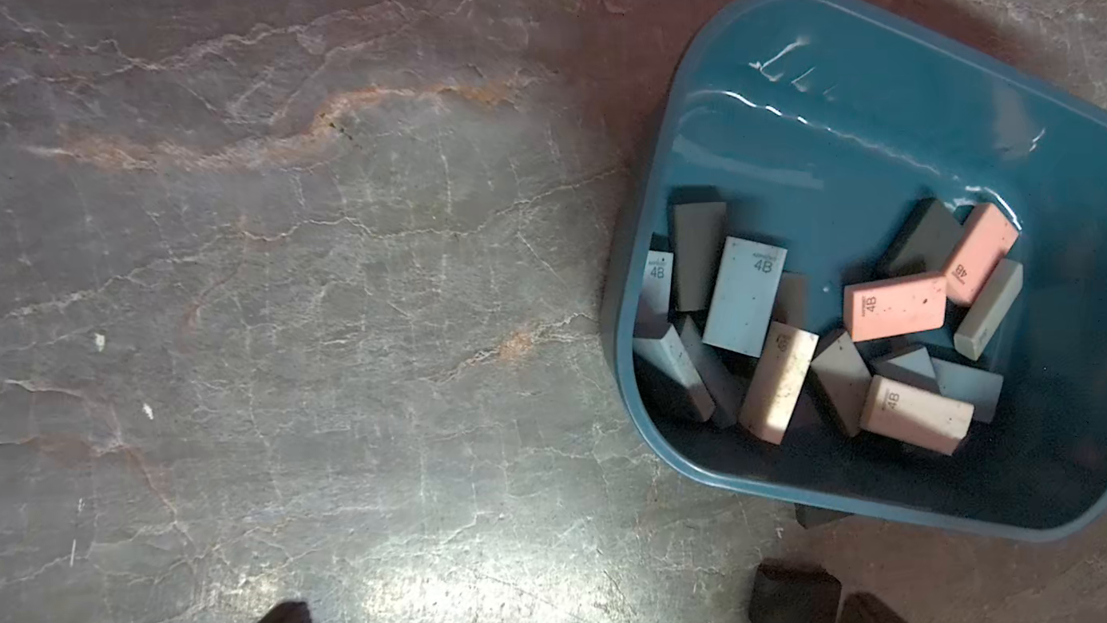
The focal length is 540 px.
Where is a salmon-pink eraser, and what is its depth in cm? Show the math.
Position in the image: (887, 308)
Edges: (844, 315), (946, 298)
Apparent size = sqrt((946 - 844)^2 + (315 - 298)^2) = 103 px
Real size ≈ 4.9 cm
Depth = focal length * real size / apparent size = 540 * 4.9 / 103 = 25.7 cm
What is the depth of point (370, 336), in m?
0.222
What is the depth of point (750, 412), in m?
0.227
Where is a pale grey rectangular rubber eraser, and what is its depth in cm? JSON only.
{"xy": [978, 328], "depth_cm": 26.5}
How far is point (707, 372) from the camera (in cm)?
23.4
